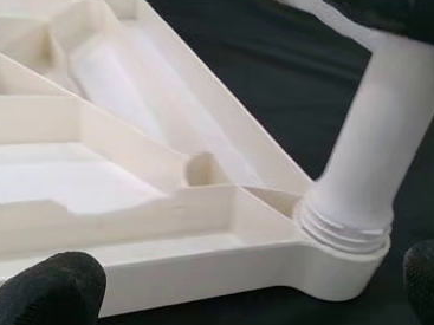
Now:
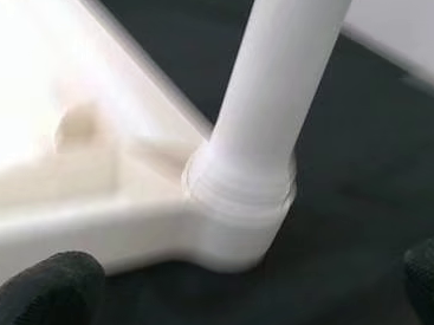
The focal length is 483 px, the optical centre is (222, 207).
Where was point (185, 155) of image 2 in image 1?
[293, 201]
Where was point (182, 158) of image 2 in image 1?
[291, 204]
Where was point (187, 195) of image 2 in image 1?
[297, 234]
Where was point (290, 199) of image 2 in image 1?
[388, 243]
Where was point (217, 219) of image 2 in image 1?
[322, 256]
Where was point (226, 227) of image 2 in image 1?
[330, 264]
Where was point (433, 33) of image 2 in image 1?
out of view
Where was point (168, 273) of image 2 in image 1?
[275, 301]
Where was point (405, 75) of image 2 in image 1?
out of view
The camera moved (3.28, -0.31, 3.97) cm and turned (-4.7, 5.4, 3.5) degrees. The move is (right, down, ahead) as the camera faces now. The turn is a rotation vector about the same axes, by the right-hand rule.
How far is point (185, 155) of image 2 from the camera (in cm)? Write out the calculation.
Same point in image 1: (293, 201)
Lens distortion: small
With the camera's turn undone = (293, 201) rotated by (4.7, -5.4, -3.5) degrees = (246, 159)
Shift in x = 246 − 185 = 61 px
Pixels from centre = 246 − 222 = 24 px
Depth = (focal length × move right − pixels from centre × move ahead) ÷ shift = (483 × 3.28 − 24 × 3.97) ÷ 61 = (1584.24 − 95.28) ÷ 61 = 1488.96 ÷ 61 = 24.4 cm
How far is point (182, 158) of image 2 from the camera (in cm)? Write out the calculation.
Same point in image 1: (291, 204)
Lens distortion: small
With the camera's turn undone = (291, 204) rotated by (4.7, -5.4, -3.5) degrees = (244, 162)
Shift in x = 244 − 182 = 62 px
Pixels from centre = 244 − 222 = 22 px
Depth = (focal length × move right − pixels from centre × move ahead) ÷ shift = (483 × 3.28 − 22 × 3.97) ÷ 62 = (1584.24 − 87.34) ÷ 62 = 1496.9 ÷ 62 = 24.1 cm
